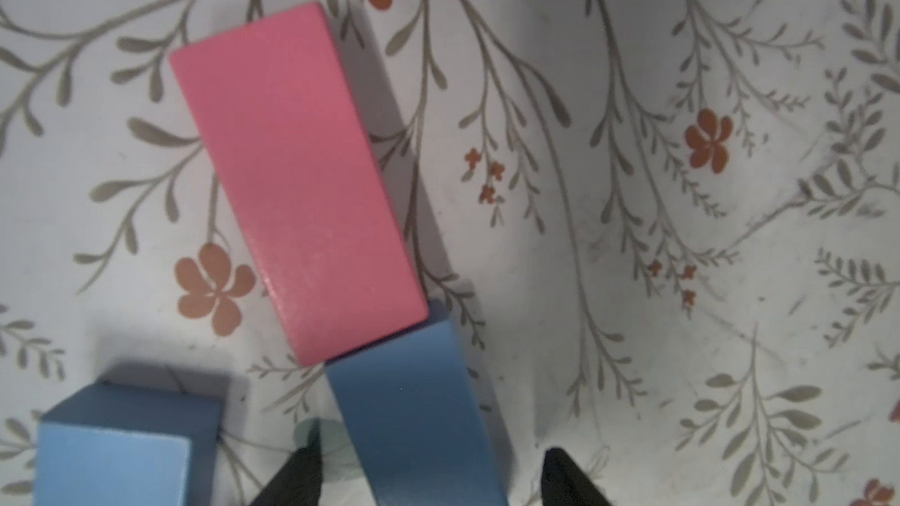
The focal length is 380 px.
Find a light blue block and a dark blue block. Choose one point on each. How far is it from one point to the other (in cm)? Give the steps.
Light blue block: at (109, 499), depth ≈ 7.6 cm
Dark blue block: at (420, 458), depth ≈ 8.3 cm
Offset across the image ≈ 6.2 cm
Depth offset = 8.3 − 7.6 = 0.7 cm
Straight-line distance = √(offset across the image² + depth offset²) = √(6.2² + 0.7²) = 6.2 cm
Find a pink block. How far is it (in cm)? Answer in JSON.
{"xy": [297, 177], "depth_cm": 7.1}
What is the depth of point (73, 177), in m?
0.080
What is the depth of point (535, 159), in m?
0.092
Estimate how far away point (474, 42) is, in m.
0.087
